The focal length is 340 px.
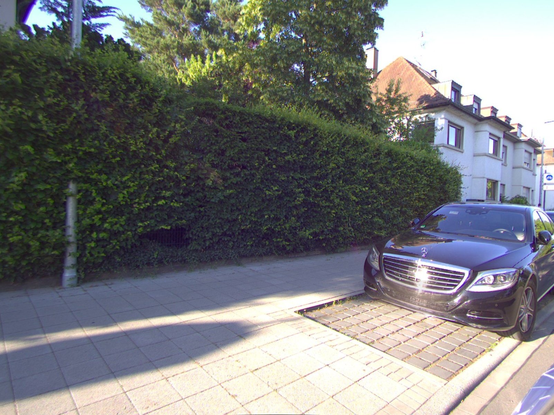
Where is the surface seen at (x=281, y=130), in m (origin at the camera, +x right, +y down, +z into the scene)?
(0.08, -1.47, 6.84)

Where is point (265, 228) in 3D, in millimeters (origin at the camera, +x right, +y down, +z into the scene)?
(-230, 404, 6919)

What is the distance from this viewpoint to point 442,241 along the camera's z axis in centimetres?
423

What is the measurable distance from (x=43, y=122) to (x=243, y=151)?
10.1 ft

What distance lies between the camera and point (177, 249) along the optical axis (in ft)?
19.3

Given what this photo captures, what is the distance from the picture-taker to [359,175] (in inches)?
338

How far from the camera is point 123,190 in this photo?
4915 millimetres

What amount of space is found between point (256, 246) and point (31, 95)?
14.3ft

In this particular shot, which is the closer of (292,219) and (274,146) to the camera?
(274,146)

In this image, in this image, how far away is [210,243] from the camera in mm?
6320

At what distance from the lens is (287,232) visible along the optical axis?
725 centimetres

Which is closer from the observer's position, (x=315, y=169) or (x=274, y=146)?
(x=274, y=146)

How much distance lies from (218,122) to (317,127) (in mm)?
2443

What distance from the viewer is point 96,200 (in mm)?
4814

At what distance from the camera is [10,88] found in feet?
13.3

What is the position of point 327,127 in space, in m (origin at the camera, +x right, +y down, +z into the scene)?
(1.12, -1.72, 7.65)

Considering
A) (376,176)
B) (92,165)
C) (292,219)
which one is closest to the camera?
(92,165)

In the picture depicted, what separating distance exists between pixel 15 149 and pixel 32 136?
0.24 meters

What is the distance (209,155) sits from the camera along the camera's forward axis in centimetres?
598

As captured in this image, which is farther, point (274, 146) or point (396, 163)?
point (396, 163)

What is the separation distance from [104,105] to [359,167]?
585cm

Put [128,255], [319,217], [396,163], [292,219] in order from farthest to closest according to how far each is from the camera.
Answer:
1. [396,163]
2. [319,217]
3. [292,219]
4. [128,255]

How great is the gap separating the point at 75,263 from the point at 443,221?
6.03m
